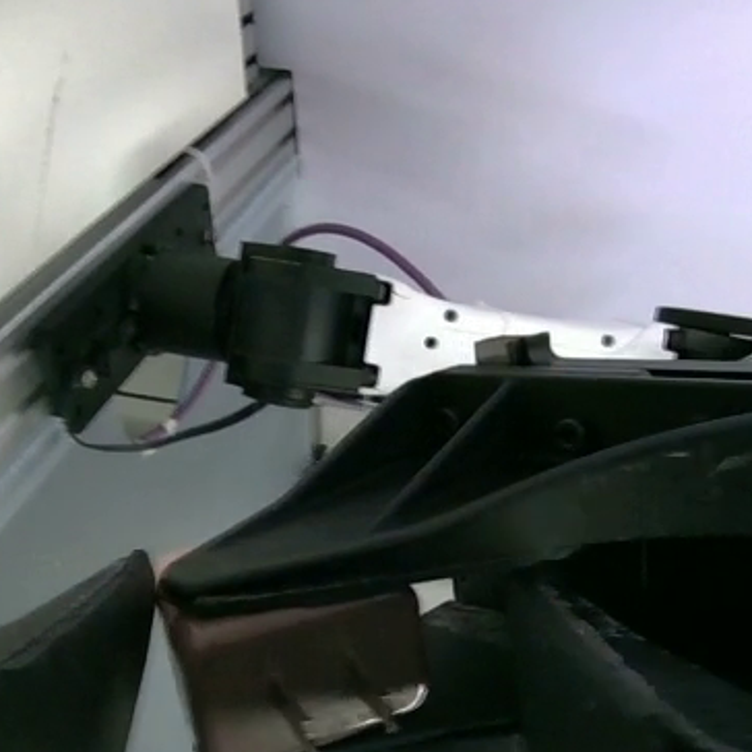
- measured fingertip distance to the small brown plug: 1.0 inches.
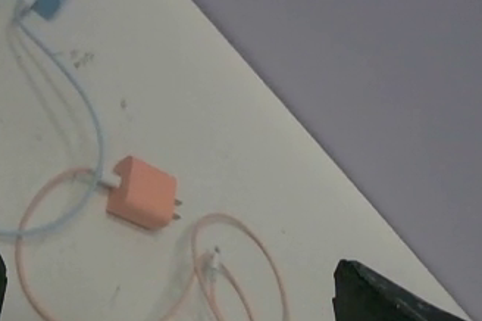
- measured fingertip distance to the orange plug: 10.6 inches.
